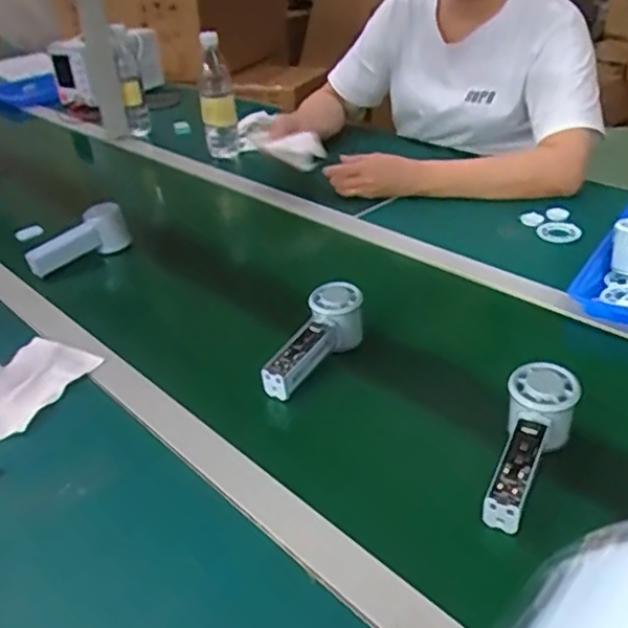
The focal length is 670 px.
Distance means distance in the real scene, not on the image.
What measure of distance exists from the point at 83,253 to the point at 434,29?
0.744 m

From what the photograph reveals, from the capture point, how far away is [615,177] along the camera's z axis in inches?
91.01

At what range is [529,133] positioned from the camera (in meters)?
1.169

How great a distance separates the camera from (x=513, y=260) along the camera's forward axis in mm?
1012

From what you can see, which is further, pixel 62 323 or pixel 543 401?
pixel 62 323

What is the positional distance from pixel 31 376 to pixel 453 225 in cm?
64.6

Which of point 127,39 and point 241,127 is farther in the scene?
point 127,39

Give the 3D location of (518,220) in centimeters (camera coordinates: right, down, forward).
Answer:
(31.1, -14.2, 101.4)

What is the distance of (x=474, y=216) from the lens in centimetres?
104.2

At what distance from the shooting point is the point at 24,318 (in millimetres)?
1084

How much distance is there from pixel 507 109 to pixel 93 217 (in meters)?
0.716

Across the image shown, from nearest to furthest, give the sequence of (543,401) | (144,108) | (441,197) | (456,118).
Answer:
(543,401) < (441,197) < (456,118) < (144,108)

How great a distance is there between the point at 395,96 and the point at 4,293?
2.670 ft

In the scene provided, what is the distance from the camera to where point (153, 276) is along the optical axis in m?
1.142

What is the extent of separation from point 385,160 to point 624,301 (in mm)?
456

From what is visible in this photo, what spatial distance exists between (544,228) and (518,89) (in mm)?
334

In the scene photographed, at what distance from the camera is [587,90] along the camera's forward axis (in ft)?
3.513

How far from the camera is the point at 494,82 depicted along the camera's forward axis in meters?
1.163

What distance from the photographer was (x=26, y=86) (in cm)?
176.4

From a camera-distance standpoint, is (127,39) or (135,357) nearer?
(135,357)

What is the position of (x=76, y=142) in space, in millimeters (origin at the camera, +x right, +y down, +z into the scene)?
(-611, -441, 1722)

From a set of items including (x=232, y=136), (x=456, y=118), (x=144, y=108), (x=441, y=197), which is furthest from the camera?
(x=144, y=108)

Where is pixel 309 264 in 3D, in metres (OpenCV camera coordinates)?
(-0.009, -0.098, 1.310)
